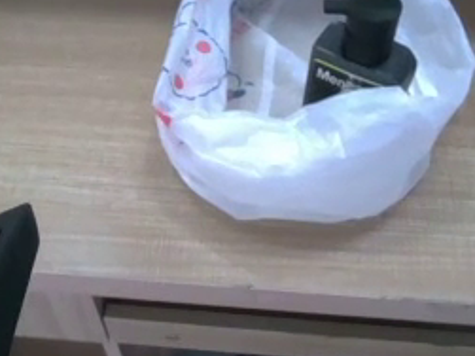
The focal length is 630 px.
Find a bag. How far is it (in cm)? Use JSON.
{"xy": [320, 161], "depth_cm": 37.8}
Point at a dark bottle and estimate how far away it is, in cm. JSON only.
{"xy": [358, 57], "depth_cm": 38.0}
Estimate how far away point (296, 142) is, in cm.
38.2
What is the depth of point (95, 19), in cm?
55.3
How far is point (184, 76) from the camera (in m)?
0.443
